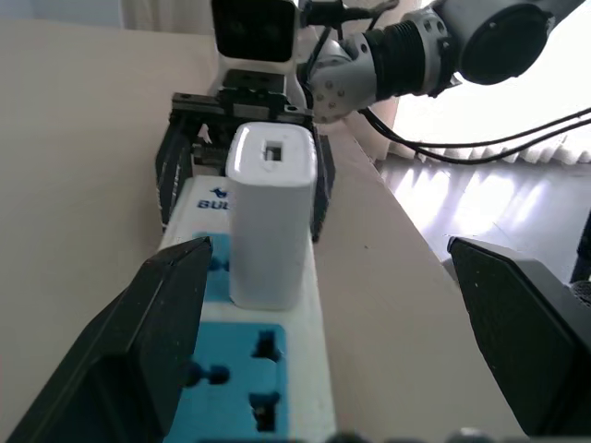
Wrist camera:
I'd like the distance from the camera to pixel (354, 146). Answer in inches.
=> approx. 12.2 inches
So how far away from us is pixel (528, 59) in this picture in inches?
=> approx. 10.4 inches
What is the depth value of pixel (319, 389) in inches?
=> approx. 4.1 inches
What's the camera depth reading for pixel (315, 89) in inches?
=> approx. 11.2 inches
Determine whether pixel (288, 164) is positioned at a distance of less than 7 inches from the camera.
=> yes
How much distance separates the camera from pixel (396, 37) in inches?
=> approx. 10.9 inches
